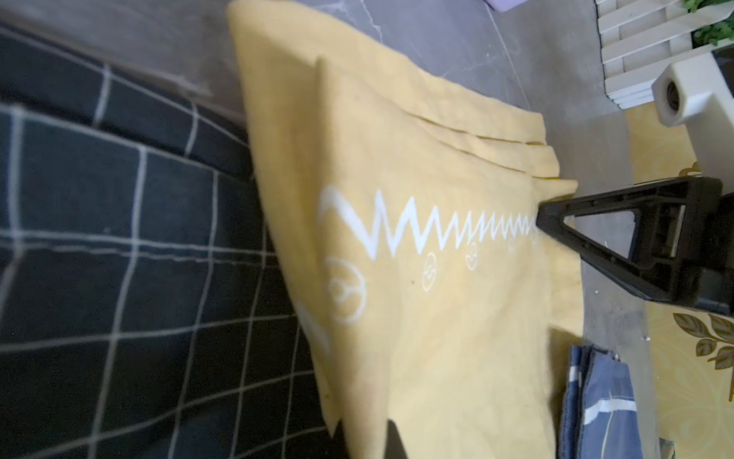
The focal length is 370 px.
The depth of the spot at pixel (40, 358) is 5.7 cm.
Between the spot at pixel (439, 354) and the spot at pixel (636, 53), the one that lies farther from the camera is the spot at pixel (636, 53).
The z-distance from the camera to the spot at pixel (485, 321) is 17.1 cm.
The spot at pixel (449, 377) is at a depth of 14.4 cm.
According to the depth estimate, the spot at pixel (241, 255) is 8.8 cm from the camera.
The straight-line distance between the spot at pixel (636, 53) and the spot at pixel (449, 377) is 48.9 cm.
